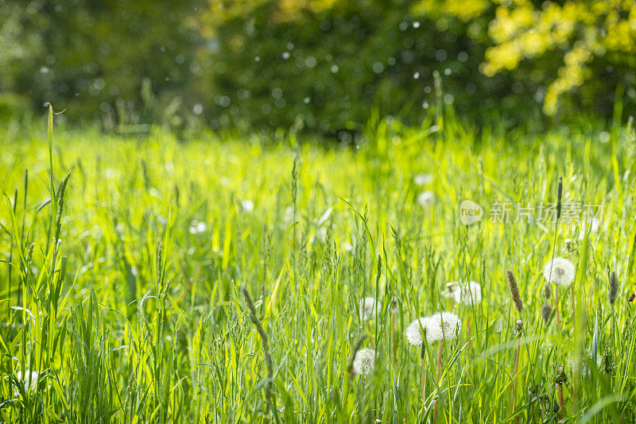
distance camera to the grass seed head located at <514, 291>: 31.2 inches
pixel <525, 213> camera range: 45.1 inches
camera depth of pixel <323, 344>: 32.7 inches
